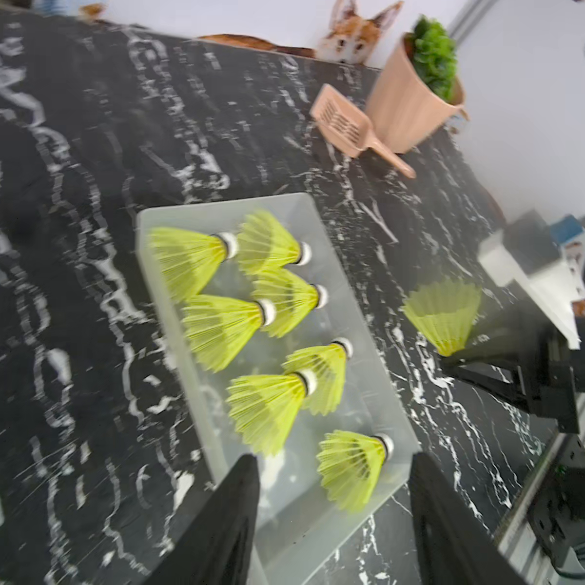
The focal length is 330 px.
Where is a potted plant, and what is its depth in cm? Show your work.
Position in the image: (417, 96)
Endpoints: (387, 61), (449, 116)
Size in pixels = sqrt((449 - 387)^2 + (116 - 61)^2) = 83 px
True size ≈ 12.2 cm
Depth = focal length * true size / size in pixels = 330 * 12.2 / 83 = 48.5 cm
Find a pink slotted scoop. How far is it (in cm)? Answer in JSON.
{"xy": [345, 126], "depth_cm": 53.3}
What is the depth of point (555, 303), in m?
0.226
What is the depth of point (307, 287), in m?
0.335
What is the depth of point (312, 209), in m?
0.357
